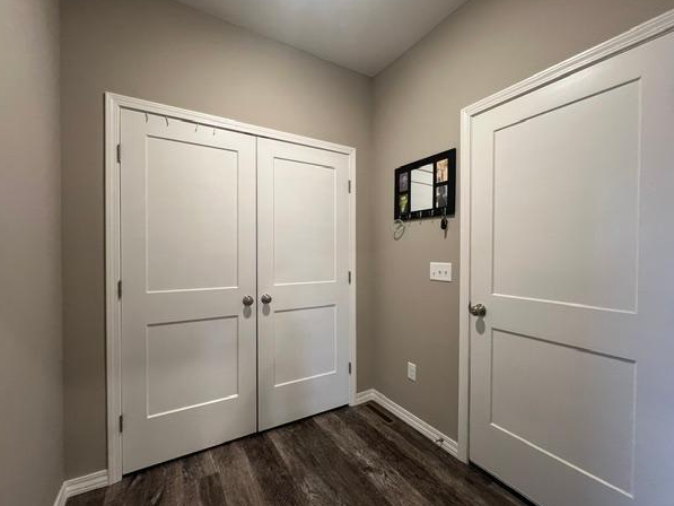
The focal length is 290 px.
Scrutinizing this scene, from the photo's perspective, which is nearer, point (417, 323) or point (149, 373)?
point (149, 373)

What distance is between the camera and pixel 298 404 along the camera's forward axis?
6.88ft

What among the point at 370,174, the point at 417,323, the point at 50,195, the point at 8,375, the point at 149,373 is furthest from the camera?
the point at 370,174

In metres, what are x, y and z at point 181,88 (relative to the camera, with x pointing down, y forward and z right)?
(-0.96, 1.71, -0.91)

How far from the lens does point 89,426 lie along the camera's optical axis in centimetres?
146

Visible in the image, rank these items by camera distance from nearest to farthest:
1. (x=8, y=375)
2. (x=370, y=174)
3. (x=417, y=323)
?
(x=8, y=375)
(x=417, y=323)
(x=370, y=174)

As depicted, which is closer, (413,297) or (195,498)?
(195,498)

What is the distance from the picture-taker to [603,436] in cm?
120

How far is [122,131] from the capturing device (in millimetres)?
1551

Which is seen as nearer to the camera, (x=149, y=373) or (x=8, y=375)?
(x=8, y=375)

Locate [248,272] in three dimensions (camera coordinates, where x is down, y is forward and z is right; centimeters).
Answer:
(13, 190, -58)

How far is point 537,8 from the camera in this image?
1418 millimetres

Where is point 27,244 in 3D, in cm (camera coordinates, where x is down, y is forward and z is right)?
(-3, 107, -115)

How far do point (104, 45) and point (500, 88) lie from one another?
2082 millimetres

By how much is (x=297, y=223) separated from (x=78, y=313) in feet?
4.32

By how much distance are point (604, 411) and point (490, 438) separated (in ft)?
1.94

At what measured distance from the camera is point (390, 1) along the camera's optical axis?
1733mm

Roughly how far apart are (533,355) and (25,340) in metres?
2.13

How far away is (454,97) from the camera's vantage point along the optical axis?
1.80 m

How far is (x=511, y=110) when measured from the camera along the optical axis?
1.51 metres

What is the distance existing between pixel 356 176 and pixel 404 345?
135cm

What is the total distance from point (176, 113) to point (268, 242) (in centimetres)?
91

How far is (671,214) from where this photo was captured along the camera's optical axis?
1056 mm
